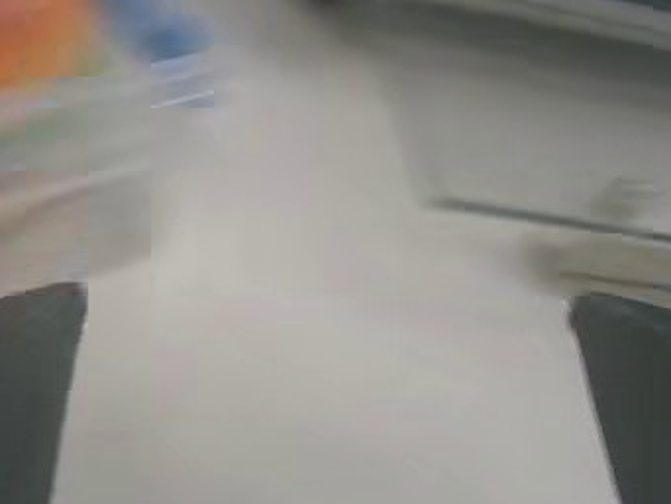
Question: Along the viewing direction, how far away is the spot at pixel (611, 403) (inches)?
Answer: 3.8 inches.

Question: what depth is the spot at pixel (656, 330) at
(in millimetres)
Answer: 86 millimetres.

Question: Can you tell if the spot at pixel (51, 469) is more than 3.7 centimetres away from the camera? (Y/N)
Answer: Y.

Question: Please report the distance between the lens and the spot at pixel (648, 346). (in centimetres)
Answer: 8.7 centimetres.

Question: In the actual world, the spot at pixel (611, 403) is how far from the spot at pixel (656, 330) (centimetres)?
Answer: 1.3 centimetres.

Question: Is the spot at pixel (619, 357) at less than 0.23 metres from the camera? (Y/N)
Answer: Y.

